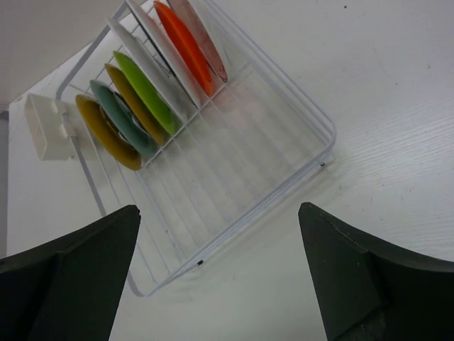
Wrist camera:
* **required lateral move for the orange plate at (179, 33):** left
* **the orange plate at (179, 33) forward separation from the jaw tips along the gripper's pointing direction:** 27cm
